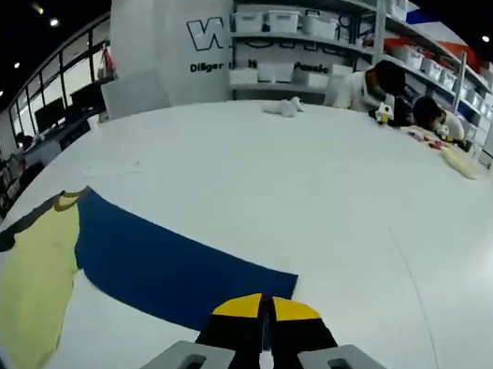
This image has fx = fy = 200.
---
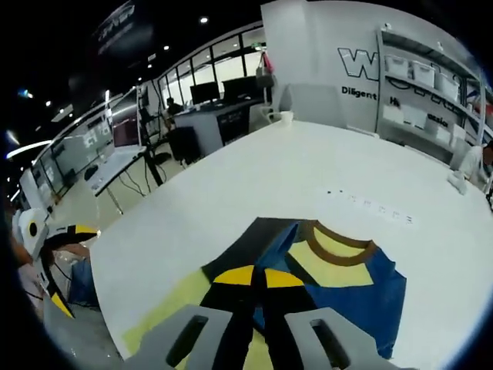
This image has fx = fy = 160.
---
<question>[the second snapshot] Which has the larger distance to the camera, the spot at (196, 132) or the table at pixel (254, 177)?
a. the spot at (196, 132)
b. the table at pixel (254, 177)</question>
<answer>a</answer>
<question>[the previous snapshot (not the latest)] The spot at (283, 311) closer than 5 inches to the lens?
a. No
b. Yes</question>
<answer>b</answer>
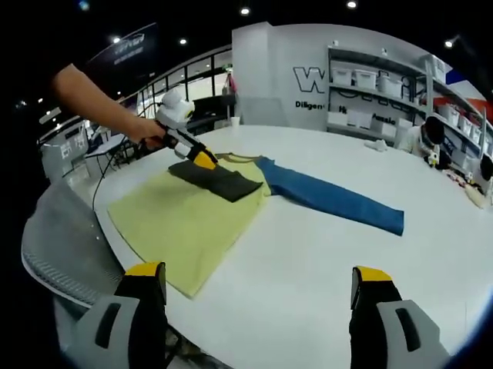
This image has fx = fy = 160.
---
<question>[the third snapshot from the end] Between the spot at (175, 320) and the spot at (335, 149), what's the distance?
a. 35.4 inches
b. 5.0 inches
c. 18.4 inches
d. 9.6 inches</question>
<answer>c</answer>
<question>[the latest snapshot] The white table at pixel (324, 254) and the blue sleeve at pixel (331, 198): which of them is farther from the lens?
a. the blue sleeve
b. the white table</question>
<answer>a</answer>
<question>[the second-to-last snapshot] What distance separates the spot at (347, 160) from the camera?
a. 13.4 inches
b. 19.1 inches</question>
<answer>b</answer>
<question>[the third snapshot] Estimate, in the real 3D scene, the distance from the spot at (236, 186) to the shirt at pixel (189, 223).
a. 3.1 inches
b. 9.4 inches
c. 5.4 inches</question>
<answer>c</answer>
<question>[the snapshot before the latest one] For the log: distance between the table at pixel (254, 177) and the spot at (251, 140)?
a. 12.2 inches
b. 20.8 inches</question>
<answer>a</answer>
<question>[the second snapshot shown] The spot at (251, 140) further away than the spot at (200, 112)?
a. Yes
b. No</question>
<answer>b</answer>
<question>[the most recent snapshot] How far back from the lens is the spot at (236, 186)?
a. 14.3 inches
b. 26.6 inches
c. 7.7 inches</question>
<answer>a</answer>
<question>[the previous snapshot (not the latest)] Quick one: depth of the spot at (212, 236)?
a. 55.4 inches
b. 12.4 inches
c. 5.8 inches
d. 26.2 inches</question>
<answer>b</answer>
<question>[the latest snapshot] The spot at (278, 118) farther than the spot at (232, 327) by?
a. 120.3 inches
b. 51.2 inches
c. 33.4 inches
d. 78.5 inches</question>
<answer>b</answer>
